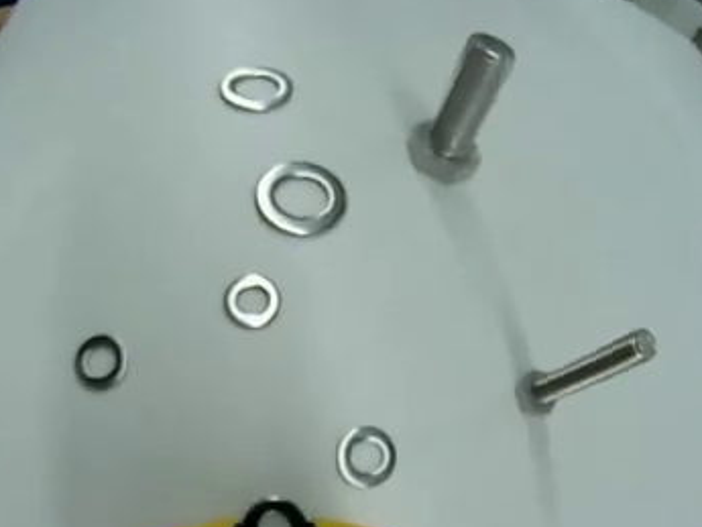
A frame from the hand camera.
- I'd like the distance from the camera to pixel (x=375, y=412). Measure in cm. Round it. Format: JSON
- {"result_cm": 13}
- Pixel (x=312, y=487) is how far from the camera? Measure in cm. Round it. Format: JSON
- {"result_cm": 12}
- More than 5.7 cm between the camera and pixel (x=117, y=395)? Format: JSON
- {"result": true}
